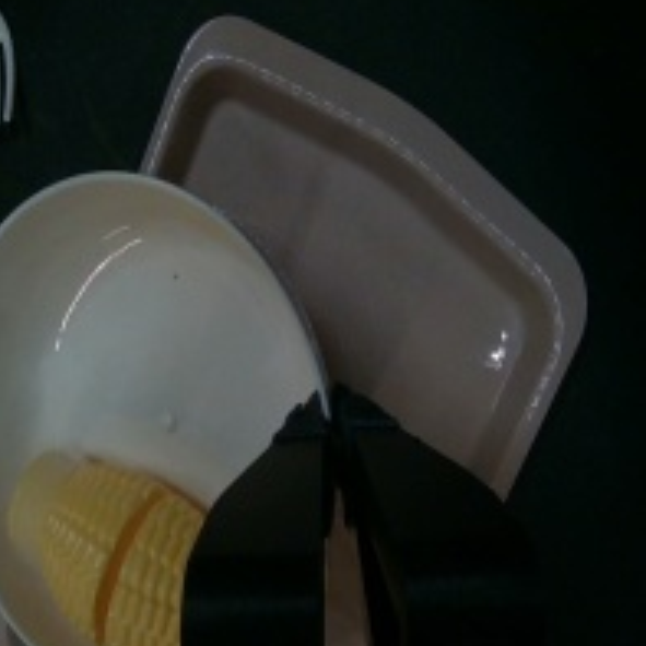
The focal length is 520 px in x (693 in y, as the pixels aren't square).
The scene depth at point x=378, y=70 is 0.177 metres.
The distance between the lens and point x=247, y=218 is 0.184 metres.
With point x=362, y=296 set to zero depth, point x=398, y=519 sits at -0.097 metres.
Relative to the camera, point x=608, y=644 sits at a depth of 0.177 metres.
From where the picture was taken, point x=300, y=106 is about 0.172 metres away.
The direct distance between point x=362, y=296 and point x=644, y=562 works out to 0.118 metres.
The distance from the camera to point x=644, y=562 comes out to 0.175 metres.
